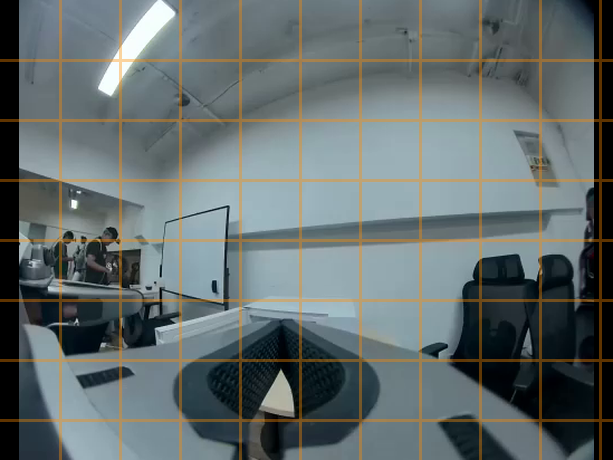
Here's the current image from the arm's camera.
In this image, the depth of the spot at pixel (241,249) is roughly 5.4 ft.
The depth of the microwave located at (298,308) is 2.0 ft.
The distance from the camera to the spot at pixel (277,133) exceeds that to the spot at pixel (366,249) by 1.2 ft.
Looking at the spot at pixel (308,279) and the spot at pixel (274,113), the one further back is the spot at pixel (274,113).
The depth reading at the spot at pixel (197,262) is 4.7 ft.
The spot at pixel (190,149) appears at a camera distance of 7.3 ft.
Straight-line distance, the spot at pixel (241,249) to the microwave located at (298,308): 4.0 ft.
